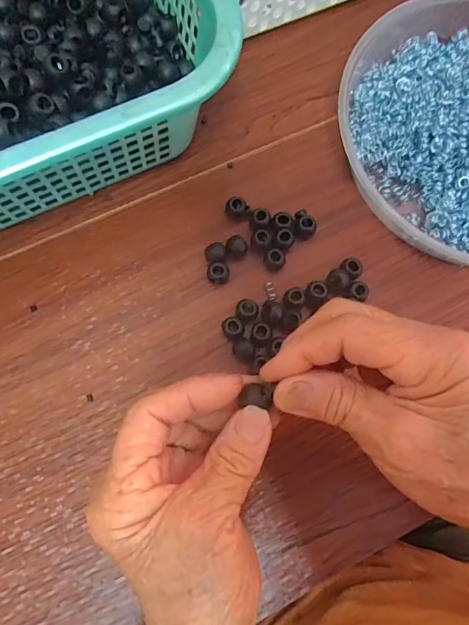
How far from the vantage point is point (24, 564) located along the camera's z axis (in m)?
0.263

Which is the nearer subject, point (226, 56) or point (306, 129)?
point (226, 56)

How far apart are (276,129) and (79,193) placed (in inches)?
6.37

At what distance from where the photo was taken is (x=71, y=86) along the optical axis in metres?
0.259

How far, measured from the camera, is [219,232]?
0.324 meters

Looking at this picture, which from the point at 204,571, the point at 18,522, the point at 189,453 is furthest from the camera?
the point at 18,522

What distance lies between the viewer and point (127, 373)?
0.983 ft

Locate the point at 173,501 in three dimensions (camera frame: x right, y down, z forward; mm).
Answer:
(-25, 76, 175)

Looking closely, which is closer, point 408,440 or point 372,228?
point 408,440

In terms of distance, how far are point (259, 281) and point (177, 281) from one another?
0.198ft

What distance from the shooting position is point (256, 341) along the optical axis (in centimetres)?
29.2

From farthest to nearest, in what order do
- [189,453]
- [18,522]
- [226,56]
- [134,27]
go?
[134,27]
[18,522]
[226,56]
[189,453]

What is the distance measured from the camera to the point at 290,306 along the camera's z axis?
0.297 m

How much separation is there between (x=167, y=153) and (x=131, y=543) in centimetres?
24.9

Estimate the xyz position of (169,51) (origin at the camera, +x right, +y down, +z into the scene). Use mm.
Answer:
(-45, -181, 300)

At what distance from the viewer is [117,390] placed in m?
0.296

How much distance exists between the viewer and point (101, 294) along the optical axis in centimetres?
31.2

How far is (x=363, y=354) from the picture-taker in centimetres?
17.4

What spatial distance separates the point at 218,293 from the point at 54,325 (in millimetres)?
117

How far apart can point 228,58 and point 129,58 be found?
87mm

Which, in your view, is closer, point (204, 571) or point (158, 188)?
point (204, 571)

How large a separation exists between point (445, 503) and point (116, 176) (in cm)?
27.7

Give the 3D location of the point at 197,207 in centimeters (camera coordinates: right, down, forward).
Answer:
(-2.8, -7.9, 32.8)
